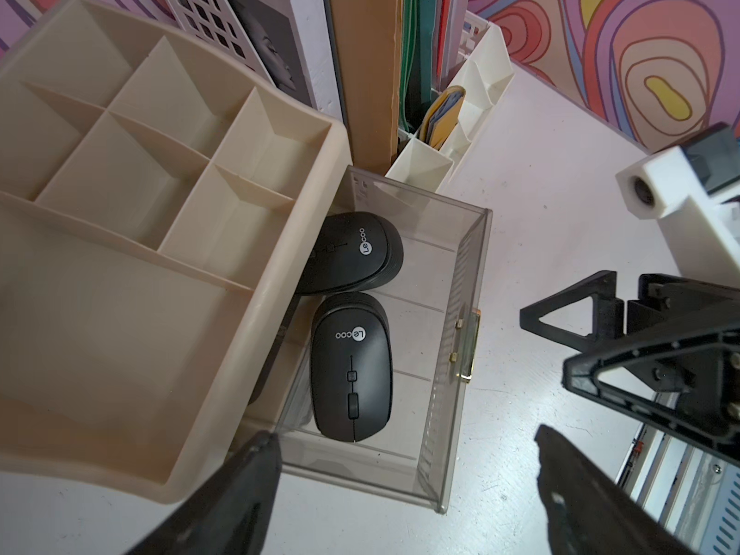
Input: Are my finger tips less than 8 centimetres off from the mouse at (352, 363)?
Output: No
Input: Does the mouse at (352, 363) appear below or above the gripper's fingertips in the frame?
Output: Above
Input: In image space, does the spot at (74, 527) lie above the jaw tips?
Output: No
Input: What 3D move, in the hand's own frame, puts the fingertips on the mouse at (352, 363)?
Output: 3.6 centimetres left, 6.4 centimetres down and 10.6 centimetres forward
